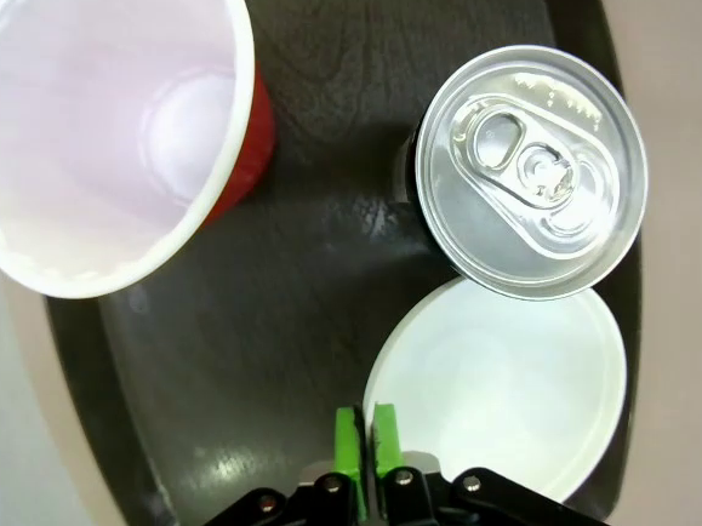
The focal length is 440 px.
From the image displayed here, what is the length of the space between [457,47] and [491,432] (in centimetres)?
17.1

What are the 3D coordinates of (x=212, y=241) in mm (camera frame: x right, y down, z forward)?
(-64, -10, 196)

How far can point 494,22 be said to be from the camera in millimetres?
184

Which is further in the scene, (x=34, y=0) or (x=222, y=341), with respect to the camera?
(x=222, y=341)

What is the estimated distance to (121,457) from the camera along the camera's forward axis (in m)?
0.209

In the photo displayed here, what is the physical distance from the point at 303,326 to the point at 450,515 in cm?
13.1

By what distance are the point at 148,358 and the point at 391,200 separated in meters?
0.143

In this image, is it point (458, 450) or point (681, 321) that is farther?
point (681, 321)

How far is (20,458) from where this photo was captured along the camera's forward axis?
21.4 cm

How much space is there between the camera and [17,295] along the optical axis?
0.198 meters

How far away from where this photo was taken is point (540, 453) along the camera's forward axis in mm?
166

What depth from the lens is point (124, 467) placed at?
0.690 feet

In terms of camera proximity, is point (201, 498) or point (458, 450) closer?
point (458, 450)

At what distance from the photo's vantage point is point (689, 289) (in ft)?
0.739

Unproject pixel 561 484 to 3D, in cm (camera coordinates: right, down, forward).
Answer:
(9.3, 9.7, 16.1)

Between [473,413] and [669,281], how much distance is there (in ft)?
0.541

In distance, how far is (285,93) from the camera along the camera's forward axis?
0.609 ft
